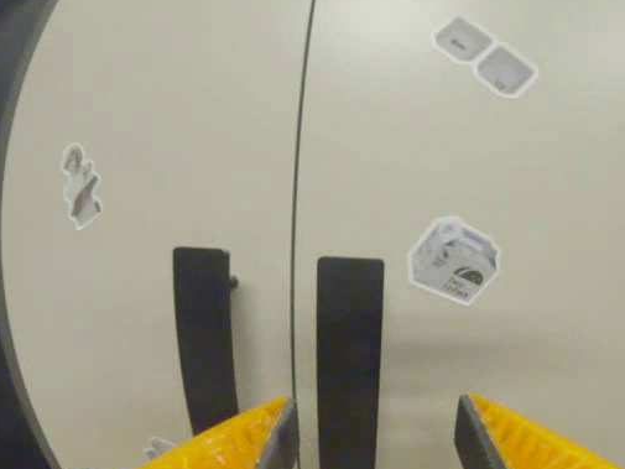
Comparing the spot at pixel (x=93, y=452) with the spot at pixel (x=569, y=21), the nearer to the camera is the spot at pixel (x=569, y=21).
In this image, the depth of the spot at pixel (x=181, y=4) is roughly 8.4 inches.
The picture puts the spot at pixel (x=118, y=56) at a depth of 9.2 inches.
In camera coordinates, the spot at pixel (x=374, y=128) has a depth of 7.2 inches.
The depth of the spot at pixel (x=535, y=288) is 6.5 inches.
